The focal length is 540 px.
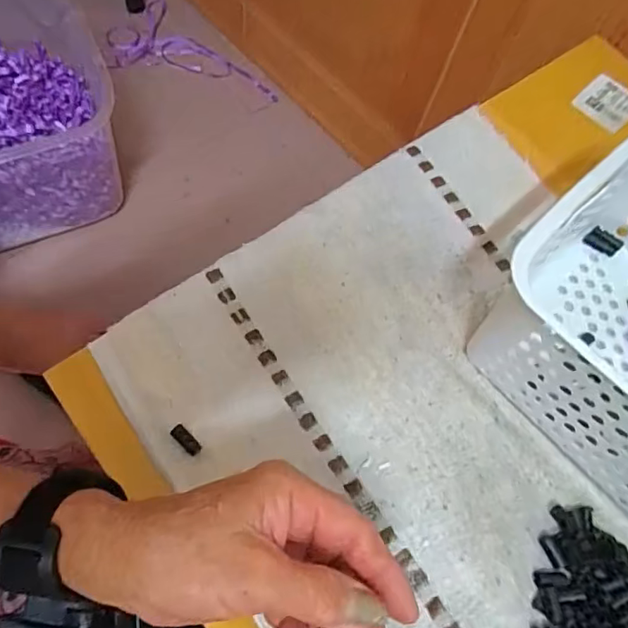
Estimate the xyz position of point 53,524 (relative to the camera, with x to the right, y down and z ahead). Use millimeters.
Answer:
(-118, 95, 241)

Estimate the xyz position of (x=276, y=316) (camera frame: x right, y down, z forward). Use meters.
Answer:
(-0.026, 0.002, 0.383)

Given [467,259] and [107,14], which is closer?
[467,259]

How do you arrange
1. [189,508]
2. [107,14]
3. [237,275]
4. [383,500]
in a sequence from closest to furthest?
[189,508], [383,500], [237,275], [107,14]

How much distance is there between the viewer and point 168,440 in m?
0.34

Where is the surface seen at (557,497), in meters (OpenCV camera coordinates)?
(0.156, 0.118, 0.356)

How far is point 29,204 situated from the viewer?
32.03 inches

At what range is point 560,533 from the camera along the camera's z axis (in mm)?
344

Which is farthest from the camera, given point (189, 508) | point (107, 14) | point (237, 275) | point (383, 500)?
point (107, 14)

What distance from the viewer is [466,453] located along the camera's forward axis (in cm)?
36.3

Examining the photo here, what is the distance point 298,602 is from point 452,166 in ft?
1.17

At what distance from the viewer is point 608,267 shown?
1.420 ft

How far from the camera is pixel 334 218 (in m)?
0.42

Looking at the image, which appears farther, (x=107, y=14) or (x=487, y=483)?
(x=107, y=14)

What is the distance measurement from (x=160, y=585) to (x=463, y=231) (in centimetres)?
33.3

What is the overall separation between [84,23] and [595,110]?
3.084ft

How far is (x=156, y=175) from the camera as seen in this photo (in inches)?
39.07

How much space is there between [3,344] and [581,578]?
2.240 ft

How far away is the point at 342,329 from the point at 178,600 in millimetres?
214

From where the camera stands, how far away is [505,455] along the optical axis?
0.36 metres

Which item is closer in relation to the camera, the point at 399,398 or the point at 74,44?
the point at 399,398

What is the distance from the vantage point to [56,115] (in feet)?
2.85

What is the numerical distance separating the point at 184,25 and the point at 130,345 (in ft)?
3.24
